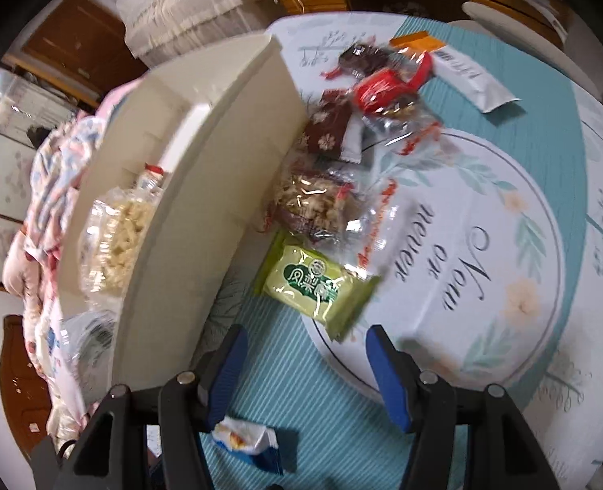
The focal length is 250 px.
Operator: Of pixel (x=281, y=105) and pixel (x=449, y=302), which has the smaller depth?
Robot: pixel (x=449, y=302)
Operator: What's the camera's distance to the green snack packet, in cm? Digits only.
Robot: 15
